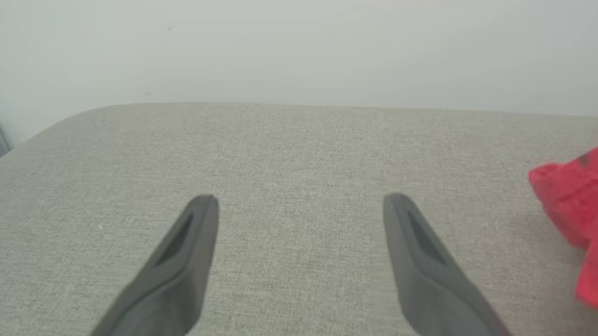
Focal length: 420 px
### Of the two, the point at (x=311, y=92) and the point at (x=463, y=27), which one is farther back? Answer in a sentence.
I'd go with the point at (x=311, y=92).

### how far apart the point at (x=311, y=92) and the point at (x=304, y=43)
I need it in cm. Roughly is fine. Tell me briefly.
Straight line: 8cm.

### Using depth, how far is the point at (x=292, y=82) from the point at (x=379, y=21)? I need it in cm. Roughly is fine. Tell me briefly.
Roughly 17cm.

